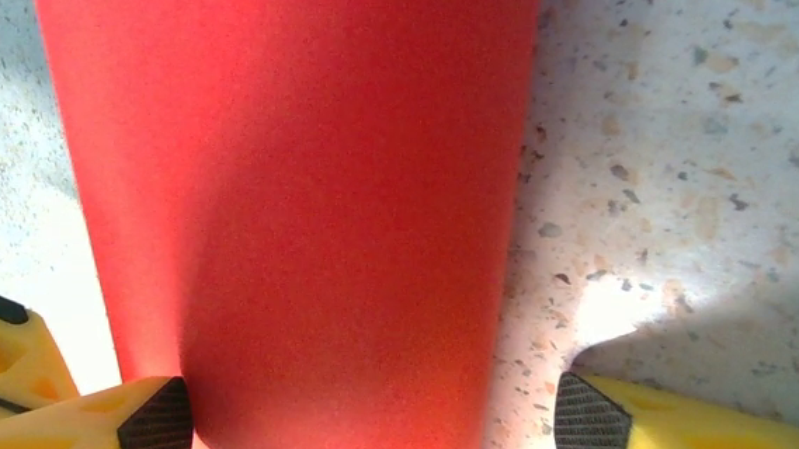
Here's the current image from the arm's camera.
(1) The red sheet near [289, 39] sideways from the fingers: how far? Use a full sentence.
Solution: With respect to the gripper tips, the lateral displacement of the red sheet near [289, 39] is 1.0 cm to the left.
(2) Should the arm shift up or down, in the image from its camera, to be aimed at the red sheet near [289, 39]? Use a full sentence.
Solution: Aiming the end effector at the red sheet near [289, 39] requires, in the camera image, a move up.
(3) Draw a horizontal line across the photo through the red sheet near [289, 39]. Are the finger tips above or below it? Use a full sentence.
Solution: In the photo, the finger tips are below the red sheet near [289, 39].
